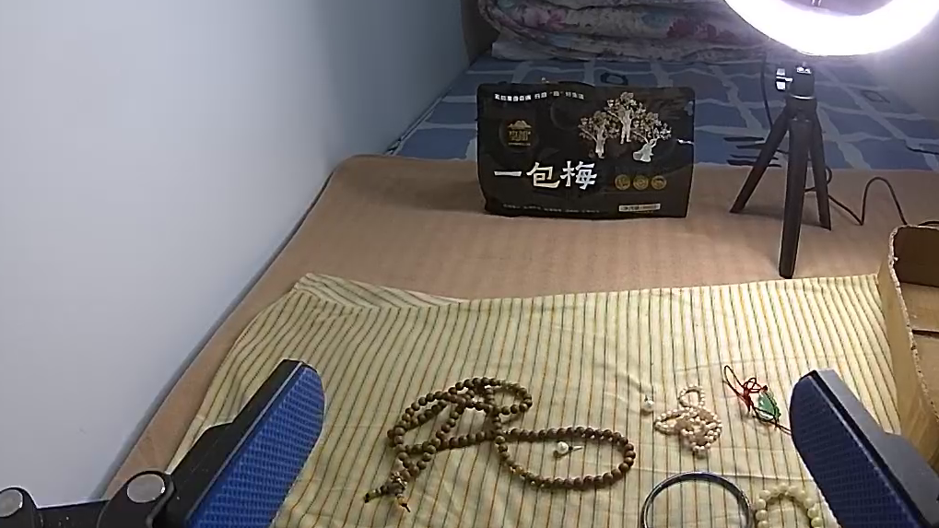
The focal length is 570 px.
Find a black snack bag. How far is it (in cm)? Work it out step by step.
Pixel: (557, 148)
Opposite edges: (477, 147), (692, 153)
Apparent size = √((692 − 477)² + (153 − 147)²) = 215 px
Real size ≈ 23.4 cm
Depth = focal length × real size ÷ apparent size = 570 × 23.4 ÷ 215 = 62.0 cm
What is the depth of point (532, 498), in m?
0.33
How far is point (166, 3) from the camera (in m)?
0.39
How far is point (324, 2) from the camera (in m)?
0.66
